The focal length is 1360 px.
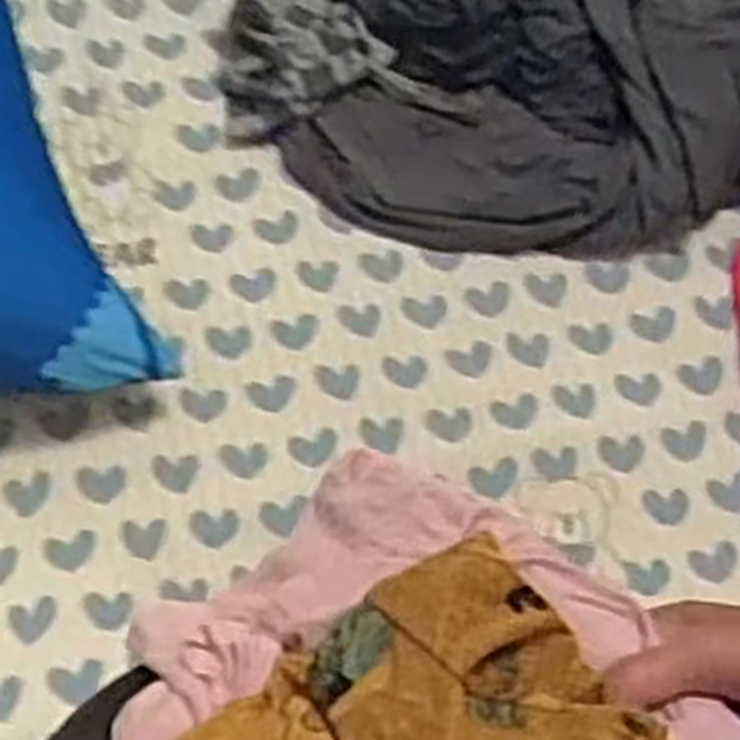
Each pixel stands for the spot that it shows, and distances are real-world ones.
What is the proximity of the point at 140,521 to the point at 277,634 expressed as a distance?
11.88 inches

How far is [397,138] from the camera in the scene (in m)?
1.016

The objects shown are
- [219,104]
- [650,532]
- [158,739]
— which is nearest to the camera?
[158,739]

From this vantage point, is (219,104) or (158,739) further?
(219,104)

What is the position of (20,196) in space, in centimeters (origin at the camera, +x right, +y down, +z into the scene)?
(-21.8, -10.8, 83.3)

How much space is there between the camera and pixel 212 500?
0.881m

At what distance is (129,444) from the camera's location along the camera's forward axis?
35.08 inches

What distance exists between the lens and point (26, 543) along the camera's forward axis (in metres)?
0.850

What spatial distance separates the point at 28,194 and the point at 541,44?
1.357 feet

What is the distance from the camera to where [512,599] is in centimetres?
56.0

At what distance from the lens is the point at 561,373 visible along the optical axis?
0.964 meters

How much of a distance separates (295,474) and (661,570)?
0.247m

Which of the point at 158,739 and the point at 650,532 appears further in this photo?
the point at 650,532

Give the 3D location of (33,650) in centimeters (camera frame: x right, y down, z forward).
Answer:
(-20.7, 17.2, 82.0)

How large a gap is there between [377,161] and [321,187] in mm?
45

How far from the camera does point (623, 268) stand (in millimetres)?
1008

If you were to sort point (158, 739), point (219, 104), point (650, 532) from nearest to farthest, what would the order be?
point (158, 739) < point (650, 532) < point (219, 104)

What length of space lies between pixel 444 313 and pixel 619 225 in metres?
0.147

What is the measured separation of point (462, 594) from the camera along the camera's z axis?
54.9cm

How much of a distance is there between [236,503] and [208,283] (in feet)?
0.547

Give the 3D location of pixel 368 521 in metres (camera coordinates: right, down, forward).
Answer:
(-0.001, 0.068, 0.605)

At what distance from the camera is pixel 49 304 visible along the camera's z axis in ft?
2.662
